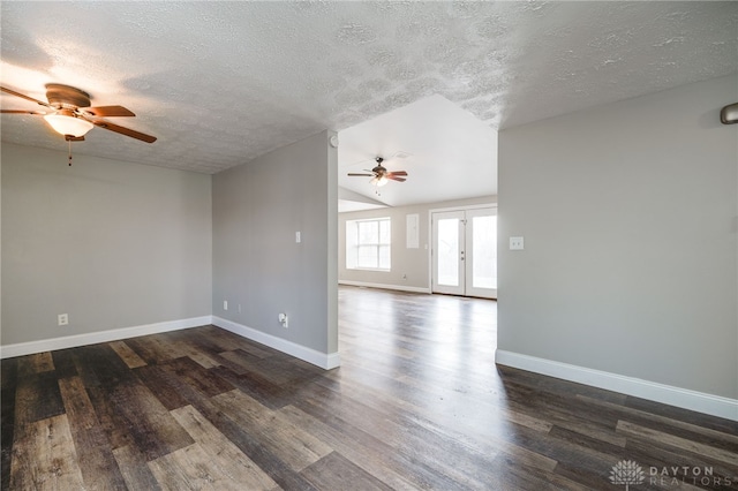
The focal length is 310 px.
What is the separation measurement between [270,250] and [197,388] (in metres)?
1.64

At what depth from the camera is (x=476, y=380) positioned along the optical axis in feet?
8.86

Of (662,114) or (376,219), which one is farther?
(376,219)

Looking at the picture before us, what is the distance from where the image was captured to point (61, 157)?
12.1 feet

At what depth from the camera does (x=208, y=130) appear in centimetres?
306

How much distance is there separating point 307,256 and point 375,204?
5149 mm

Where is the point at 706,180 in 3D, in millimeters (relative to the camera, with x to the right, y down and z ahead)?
(2324, -449, 2166)

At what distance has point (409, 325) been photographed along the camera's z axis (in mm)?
4598

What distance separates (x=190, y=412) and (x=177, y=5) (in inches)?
96.5

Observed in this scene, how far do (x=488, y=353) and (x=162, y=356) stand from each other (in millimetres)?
3486

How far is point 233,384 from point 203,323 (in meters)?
2.46

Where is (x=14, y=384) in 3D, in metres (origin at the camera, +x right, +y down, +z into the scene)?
(-3.01, 1.18, 2.67)

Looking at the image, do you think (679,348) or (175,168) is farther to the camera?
(175,168)

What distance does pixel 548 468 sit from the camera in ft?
5.32

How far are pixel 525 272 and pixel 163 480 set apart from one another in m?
3.00

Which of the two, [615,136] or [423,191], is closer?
[615,136]

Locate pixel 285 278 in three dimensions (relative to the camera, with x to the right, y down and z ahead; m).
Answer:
(-0.94, 0.37, 3.54)

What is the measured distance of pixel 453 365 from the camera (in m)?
3.04

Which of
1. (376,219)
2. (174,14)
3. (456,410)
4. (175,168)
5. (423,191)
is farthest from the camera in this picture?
(376,219)

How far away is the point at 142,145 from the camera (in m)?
3.49

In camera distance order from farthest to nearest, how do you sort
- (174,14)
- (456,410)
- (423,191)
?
(423,191) → (456,410) → (174,14)

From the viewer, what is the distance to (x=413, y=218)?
320 inches

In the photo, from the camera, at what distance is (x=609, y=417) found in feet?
6.91
